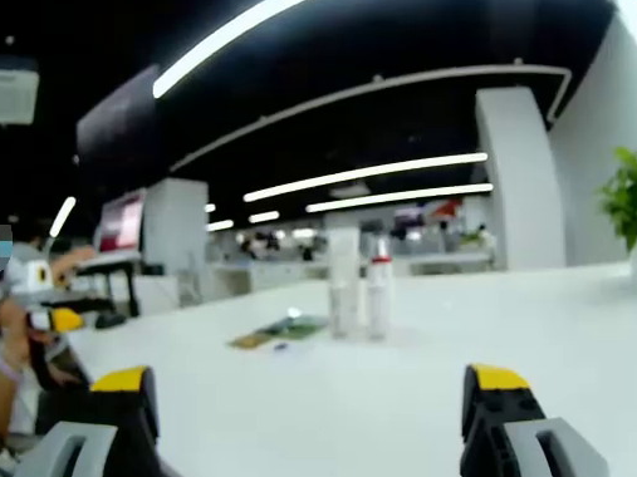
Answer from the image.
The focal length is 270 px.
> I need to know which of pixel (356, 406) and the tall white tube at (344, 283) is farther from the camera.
tall white tube at (344, 283)
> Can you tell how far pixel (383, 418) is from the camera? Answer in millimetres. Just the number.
189
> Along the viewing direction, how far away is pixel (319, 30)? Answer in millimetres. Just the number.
1895
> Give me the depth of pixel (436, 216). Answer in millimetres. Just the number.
4695
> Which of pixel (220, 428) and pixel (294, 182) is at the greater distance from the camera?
pixel (294, 182)
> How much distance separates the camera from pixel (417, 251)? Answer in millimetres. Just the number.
3399
